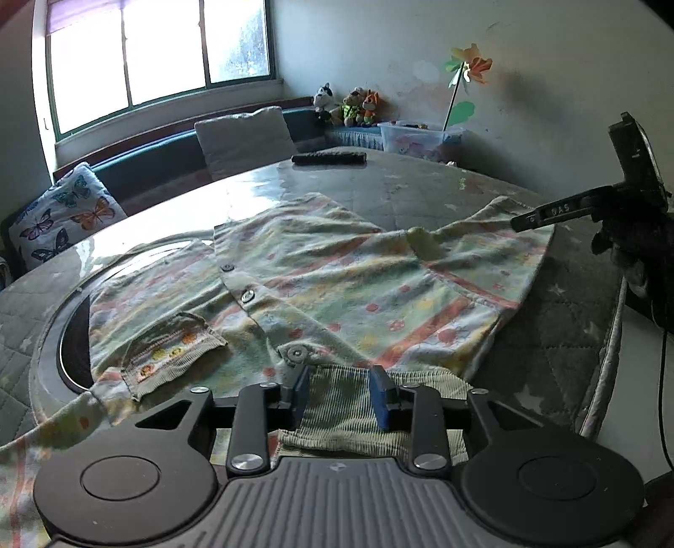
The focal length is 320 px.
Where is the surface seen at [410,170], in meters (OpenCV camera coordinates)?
(0.139, -0.245, 0.573)

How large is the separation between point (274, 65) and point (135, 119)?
4.587 ft

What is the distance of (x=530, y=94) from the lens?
1.089 meters

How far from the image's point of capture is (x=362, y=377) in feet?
0.598

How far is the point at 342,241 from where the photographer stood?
31.3 centimetres

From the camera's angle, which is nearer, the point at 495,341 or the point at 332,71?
the point at 495,341

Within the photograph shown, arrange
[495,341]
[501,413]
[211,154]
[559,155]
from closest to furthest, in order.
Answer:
[501,413], [495,341], [559,155], [211,154]

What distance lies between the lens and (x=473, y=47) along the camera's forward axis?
1.073m

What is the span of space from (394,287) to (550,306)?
0.146 metres

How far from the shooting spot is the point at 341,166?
621mm

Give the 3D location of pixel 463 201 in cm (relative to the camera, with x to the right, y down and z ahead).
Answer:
(18.6, -14.2, 43.4)

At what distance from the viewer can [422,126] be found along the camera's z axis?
158.8cm

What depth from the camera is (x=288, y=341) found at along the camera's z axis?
0.677ft

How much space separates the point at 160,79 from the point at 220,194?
2412 millimetres

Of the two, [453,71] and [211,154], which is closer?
[453,71]

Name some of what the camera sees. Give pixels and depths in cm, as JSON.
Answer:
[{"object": "worktop", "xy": [400, 186], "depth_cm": 49.5}]

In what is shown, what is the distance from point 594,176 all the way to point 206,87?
2.873m

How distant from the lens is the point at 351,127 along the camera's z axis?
193.5 centimetres
